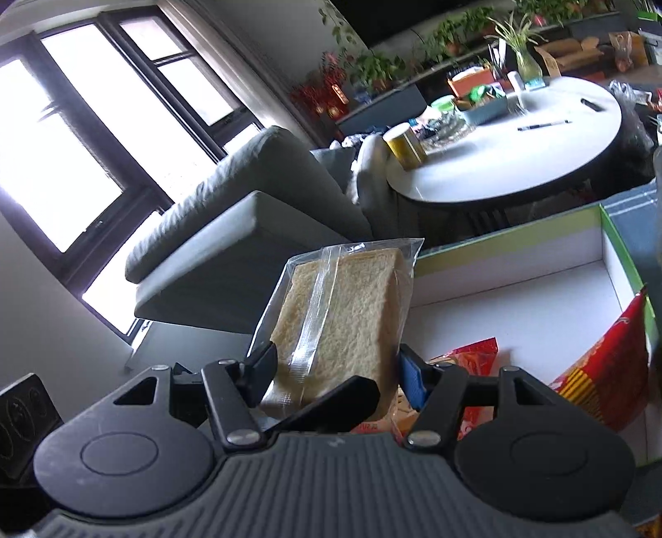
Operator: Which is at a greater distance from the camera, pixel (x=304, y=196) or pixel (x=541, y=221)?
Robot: pixel (x=304, y=196)
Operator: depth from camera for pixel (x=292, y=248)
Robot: approximately 19.6 in
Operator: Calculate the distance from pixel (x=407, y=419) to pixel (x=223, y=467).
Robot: approximately 6.8 in
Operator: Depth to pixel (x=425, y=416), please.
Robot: approximately 2.5 in
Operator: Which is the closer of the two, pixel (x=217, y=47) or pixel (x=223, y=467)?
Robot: pixel (x=223, y=467)
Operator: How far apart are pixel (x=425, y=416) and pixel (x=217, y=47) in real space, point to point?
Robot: approximately 96.8 in
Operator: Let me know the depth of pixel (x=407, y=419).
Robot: approximately 7.6 in
